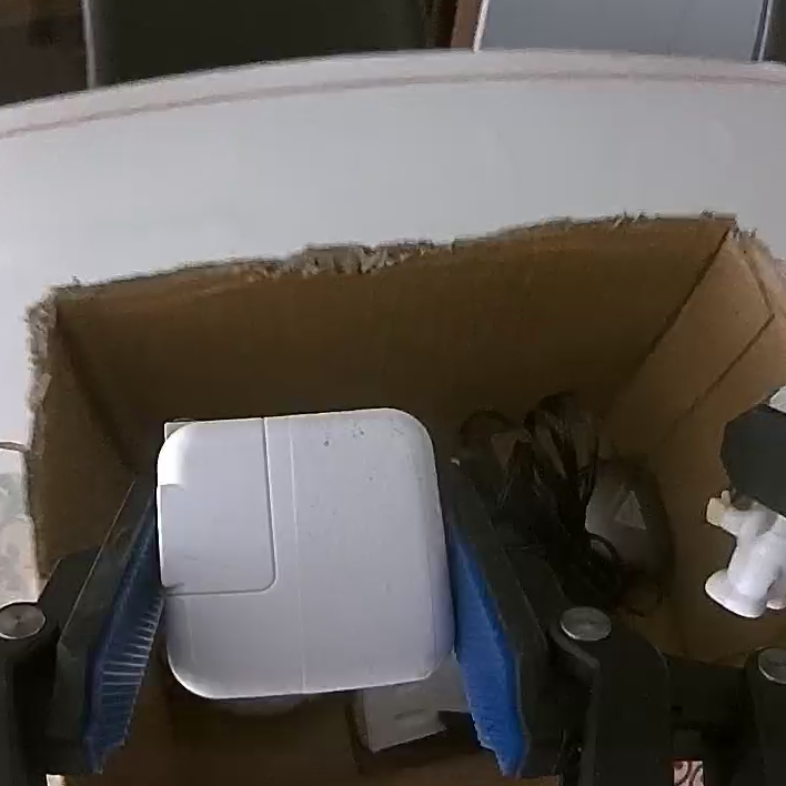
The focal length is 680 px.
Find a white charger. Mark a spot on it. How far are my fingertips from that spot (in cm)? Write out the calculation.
Where the fingertips would meet: at (300, 499), depth ~ 13.1 cm
White charger: at (305, 576), depth ~ 9.2 cm
Forward = object depth - fingertip depth = 9.2 - 13.1 = -3.9 cm
Right of the fingertips ~ 0.1 cm
Down from the fingertips ~ 0.1 cm
Distance = sqrt(forward**2 + right**2 + down**2) = sqrt((-3.9)**2 + 0.1**2 + 0.1**2) = 3.9 cm
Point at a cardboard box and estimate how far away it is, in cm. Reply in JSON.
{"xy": [669, 325], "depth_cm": 24.9}
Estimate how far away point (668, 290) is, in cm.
22.8
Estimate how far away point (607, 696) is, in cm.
6.3
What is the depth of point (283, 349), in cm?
21.2
